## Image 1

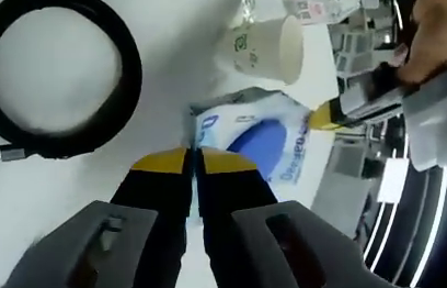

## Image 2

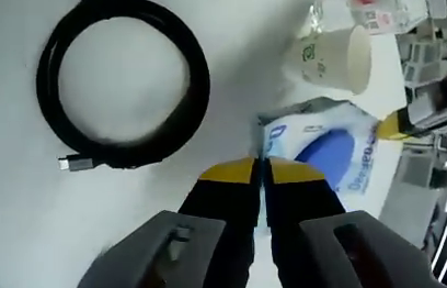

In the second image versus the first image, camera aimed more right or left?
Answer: Left
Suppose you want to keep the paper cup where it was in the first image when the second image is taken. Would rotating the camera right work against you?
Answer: No
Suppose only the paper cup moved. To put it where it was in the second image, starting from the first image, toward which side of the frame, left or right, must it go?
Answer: Right
